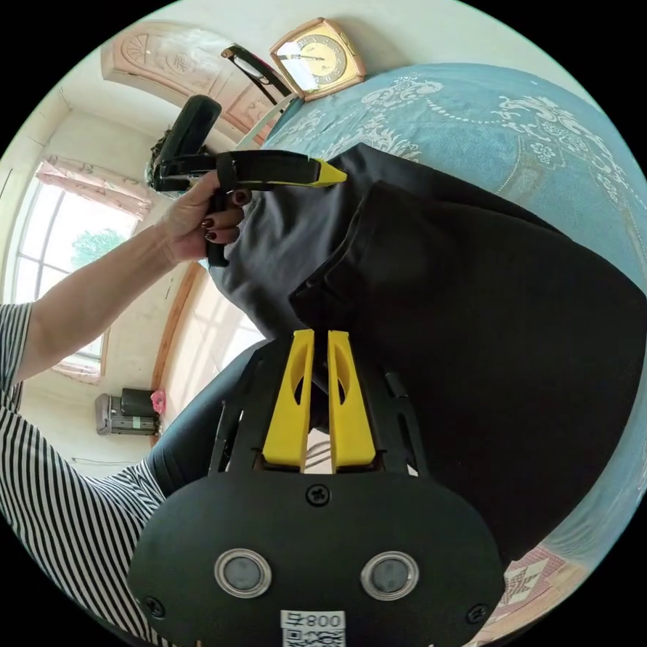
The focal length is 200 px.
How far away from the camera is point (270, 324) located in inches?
9.71

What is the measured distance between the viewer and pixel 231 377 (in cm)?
25.0

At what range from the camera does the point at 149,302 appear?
7.509ft

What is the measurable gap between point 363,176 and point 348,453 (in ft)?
1.011

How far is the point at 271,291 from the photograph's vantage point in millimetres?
271

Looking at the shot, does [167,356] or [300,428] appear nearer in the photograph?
[300,428]

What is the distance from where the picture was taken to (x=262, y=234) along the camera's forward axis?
0.332 m

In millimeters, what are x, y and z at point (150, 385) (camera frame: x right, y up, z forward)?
(-2961, -1015, 2600)

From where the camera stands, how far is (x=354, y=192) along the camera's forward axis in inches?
9.48

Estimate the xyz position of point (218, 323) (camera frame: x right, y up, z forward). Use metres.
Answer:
(-0.943, 0.011, 1.688)

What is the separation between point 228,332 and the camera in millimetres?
1557

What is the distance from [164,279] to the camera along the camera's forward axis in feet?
7.563

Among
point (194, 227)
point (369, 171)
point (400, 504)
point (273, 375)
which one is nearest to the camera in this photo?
point (400, 504)

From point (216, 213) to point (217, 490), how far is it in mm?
211

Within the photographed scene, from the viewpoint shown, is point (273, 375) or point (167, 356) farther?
point (167, 356)

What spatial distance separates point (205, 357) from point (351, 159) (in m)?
1.944

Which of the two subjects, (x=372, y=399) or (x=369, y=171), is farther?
(x=369, y=171)

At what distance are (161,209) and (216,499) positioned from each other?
122.47 inches

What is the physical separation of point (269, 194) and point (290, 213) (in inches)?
3.69

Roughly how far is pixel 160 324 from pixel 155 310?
0.787 feet

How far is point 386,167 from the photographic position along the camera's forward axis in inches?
8.22

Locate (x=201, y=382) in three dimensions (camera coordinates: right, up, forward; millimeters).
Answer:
(-1168, -546, 1677)

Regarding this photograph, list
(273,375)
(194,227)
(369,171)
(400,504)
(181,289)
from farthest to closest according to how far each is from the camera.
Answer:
(181,289), (369,171), (194,227), (273,375), (400,504)
